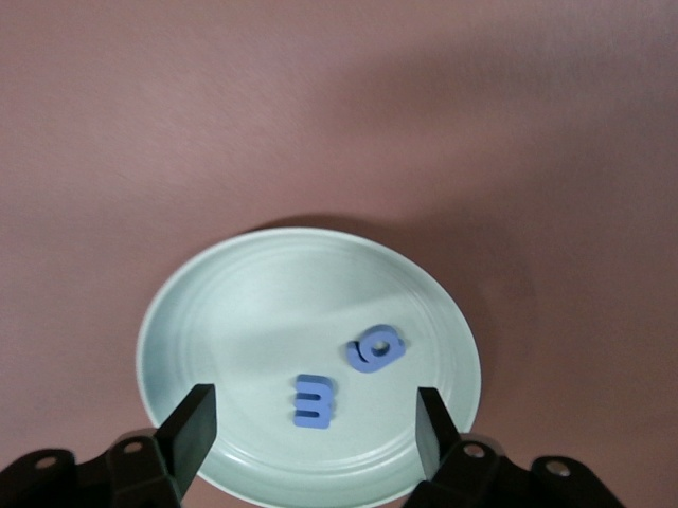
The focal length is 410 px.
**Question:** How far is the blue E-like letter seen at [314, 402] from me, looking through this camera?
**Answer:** Somewhere near 0.261 m.

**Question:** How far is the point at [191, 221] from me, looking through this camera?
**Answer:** Somewhere near 0.235 m.

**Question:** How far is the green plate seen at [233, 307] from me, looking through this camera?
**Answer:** Somewhere near 0.249 m.

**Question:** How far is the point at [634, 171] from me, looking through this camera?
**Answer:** Somewhere near 0.216 m.

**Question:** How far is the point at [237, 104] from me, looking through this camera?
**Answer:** Somewhere near 0.213 m.

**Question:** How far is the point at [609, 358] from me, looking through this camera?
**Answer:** Somewhere near 0.254 m.

